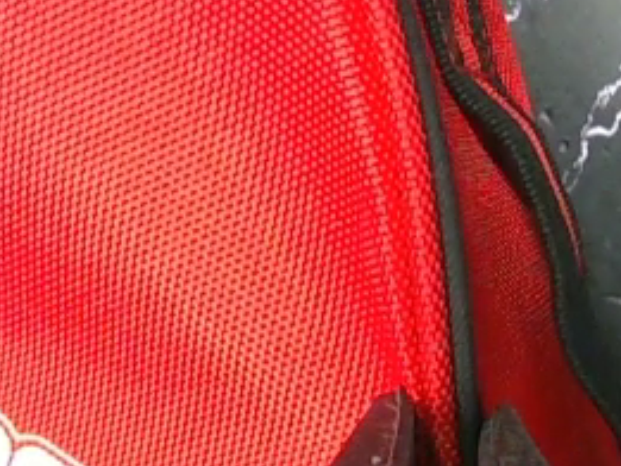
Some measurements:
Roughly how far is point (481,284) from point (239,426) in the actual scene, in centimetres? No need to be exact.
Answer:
5 centimetres
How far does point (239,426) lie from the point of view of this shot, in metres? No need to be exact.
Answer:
0.15 metres
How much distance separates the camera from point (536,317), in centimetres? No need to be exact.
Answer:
16 centimetres
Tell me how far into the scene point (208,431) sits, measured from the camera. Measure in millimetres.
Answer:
156 millimetres
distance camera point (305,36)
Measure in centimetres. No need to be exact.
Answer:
14 centimetres
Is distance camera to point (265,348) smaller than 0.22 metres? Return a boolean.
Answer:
True
